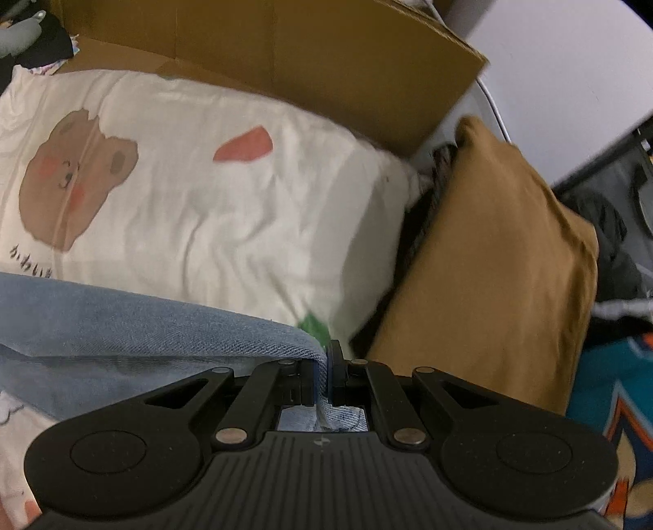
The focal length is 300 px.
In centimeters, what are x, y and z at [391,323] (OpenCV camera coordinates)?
(5.4, 3.3, 23.5)

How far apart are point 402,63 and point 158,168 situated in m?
0.314

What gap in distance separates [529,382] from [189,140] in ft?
1.602

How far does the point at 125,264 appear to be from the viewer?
277 millimetres

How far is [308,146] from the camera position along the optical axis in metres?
0.370

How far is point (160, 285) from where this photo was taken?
0.926ft

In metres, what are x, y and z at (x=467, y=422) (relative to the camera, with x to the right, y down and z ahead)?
(0.034, 0.033, 0.061)

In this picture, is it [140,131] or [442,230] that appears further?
[140,131]

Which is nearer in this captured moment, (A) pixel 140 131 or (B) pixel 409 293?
(B) pixel 409 293

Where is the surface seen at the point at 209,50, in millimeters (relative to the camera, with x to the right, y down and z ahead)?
(-180, -371, 364)

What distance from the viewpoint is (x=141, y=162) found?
12.33 inches

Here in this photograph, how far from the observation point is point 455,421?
62mm

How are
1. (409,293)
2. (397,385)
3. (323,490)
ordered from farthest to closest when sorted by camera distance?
(409,293) → (397,385) → (323,490)

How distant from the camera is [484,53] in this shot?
0.236m

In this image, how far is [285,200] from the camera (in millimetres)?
343

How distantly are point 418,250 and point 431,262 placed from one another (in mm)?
18

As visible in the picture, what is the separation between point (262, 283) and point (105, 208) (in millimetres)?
211

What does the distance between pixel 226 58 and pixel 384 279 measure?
1.355ft

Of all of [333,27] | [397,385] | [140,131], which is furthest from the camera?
[140,131]

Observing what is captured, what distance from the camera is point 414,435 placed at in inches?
2.33

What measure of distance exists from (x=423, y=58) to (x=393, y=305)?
0.271 metres

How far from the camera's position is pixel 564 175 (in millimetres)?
320

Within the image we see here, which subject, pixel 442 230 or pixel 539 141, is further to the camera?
pixel 539 141
